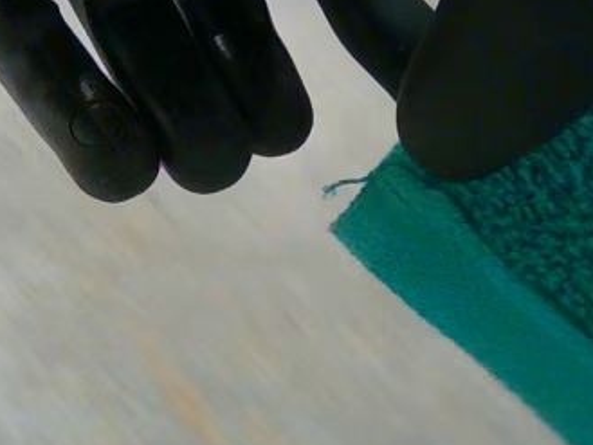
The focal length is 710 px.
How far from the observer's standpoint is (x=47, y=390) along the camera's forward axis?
1.758 ft

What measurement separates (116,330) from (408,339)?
221 millimetres

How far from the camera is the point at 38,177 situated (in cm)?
60.8

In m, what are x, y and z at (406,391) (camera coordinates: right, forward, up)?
(0.074, 0.484, -0.115)

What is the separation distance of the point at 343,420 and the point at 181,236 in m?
0.190

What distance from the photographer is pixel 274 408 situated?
498 millimetres

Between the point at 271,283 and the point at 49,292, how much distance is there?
18.3cm

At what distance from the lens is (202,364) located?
52.0 cm

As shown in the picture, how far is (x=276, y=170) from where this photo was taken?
0.566m

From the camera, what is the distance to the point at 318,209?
54.7 centimetres

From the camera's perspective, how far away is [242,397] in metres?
0.506

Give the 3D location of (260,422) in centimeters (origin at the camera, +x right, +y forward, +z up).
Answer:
(-2.5, 49.6, -13.9)

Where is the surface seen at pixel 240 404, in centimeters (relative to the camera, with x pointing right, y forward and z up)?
(-4.0, 50.4, -12.9)

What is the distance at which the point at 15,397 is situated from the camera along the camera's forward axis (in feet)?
1.770

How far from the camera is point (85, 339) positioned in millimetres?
545

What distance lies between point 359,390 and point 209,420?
0.108 meters

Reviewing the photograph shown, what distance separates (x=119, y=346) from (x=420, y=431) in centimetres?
23.0

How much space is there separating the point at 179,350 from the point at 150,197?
0.131m
